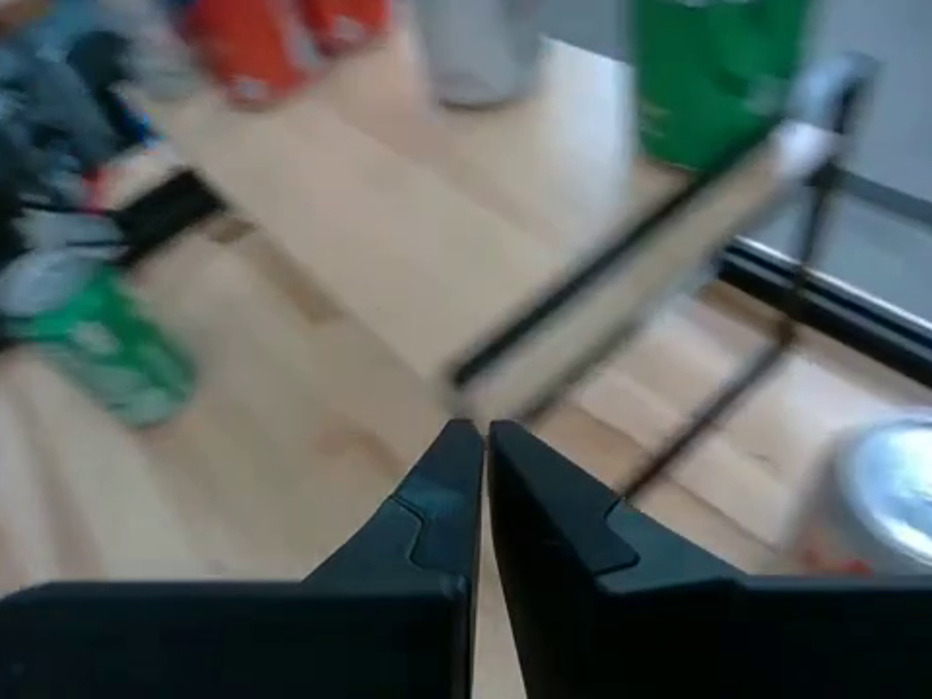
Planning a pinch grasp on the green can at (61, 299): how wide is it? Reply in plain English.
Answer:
2.3in or so.
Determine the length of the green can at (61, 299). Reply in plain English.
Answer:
around 5.2in
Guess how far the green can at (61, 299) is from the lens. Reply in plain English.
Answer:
That's 13.8in.
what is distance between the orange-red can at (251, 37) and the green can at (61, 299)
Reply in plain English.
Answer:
About 7.1in, straight-line.
